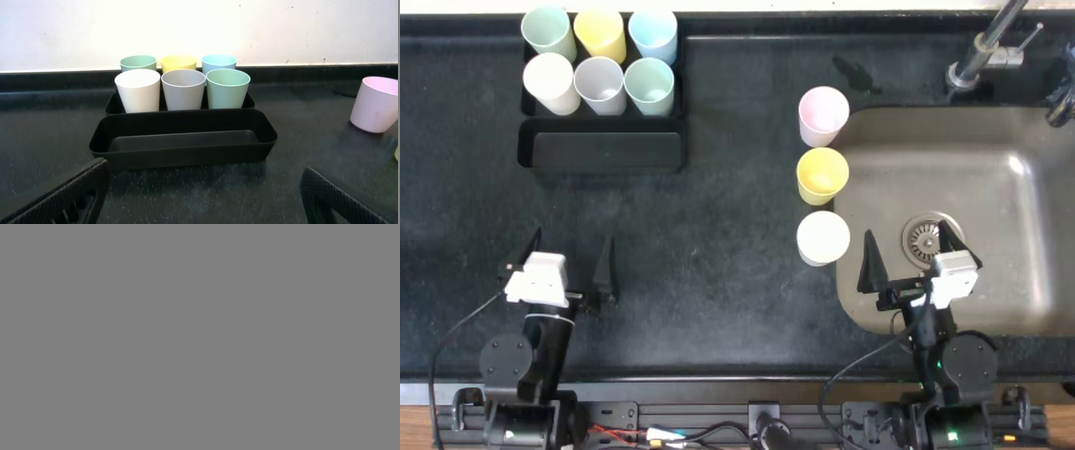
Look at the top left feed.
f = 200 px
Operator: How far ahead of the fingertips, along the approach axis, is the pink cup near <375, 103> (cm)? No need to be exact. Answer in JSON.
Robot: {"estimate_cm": 25}
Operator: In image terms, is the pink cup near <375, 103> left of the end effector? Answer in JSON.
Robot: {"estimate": false}
